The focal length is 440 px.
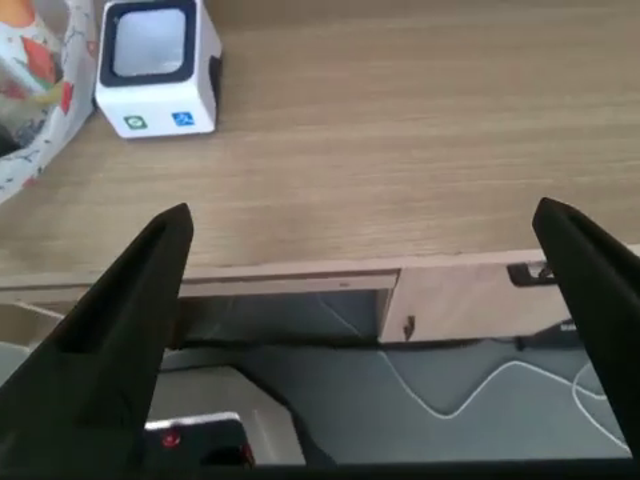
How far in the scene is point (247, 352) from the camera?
1.070 meters

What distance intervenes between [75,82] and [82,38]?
4.8 centimetres

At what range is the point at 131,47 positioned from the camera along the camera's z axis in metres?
0.377

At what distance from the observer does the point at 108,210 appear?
387mm

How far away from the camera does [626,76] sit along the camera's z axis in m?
0.410

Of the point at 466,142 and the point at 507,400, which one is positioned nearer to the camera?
the point at 466,142

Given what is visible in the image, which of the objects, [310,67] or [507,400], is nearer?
[310,67]

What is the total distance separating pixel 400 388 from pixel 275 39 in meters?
0.851

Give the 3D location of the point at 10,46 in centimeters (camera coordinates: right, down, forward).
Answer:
(-28.2, -17.7, 39.9)

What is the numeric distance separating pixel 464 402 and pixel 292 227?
84.5cm

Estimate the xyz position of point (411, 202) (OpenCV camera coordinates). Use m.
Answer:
(0.079, -0.033, 0.374)

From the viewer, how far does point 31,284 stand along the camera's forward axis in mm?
386

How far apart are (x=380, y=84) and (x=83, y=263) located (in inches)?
12.35

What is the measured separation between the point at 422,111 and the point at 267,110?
14.6cm

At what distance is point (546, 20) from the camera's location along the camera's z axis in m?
0.438

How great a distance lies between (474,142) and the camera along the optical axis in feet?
1.286

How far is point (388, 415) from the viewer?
1021 mm

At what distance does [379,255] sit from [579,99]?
0.246m

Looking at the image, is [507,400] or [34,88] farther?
[507,400]

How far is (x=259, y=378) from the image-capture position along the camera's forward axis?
3.444ft

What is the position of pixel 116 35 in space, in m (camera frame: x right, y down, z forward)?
(-0.177, -0.179, 0.381)
